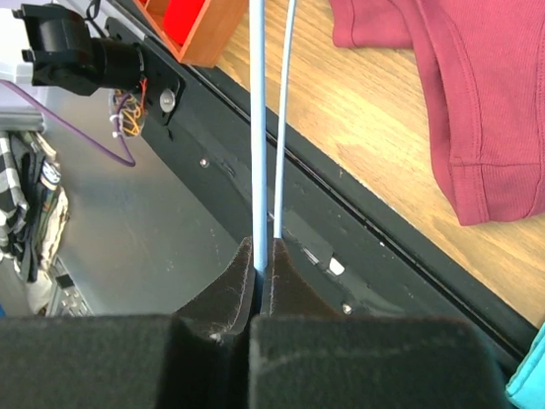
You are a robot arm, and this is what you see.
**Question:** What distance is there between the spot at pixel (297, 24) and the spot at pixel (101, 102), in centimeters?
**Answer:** 38.9 centimeters

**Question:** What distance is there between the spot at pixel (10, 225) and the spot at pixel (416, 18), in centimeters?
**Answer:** 72.2 centimeters

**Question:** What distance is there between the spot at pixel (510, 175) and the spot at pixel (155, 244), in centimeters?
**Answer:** 47.1 centimeters

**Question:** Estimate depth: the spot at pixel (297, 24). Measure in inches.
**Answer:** 14.6 inches

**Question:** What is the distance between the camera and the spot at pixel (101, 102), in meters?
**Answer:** 0.620 meters

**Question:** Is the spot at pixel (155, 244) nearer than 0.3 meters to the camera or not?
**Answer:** no

